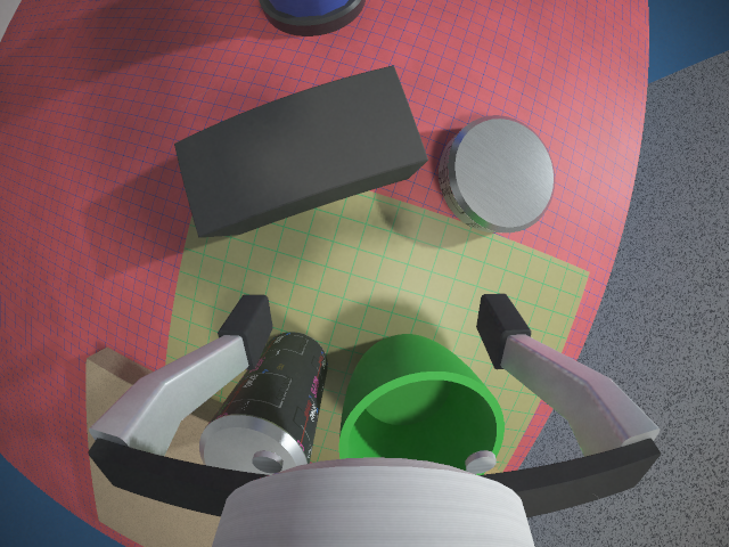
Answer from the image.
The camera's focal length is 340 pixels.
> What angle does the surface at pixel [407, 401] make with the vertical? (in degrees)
approx. 90 deg
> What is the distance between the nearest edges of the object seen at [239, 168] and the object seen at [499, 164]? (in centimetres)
approx. 2 centimetres
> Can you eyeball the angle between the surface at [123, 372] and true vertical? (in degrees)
approx. 1 deg
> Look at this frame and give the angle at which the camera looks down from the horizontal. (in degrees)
approx. 82 deg
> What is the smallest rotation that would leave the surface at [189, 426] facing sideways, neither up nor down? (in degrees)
approx. 90 deg
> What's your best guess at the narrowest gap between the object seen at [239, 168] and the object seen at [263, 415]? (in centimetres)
approx. 8 centimetres
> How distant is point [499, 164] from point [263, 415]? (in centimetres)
approx. 21 centimetres
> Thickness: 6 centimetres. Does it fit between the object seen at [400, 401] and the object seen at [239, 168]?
yes
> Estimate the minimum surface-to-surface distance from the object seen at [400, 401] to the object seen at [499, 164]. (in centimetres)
approx. 9 centimetres
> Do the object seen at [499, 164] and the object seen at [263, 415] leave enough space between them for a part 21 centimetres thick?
no
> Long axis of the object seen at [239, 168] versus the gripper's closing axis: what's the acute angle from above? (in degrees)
approx. 17 deg
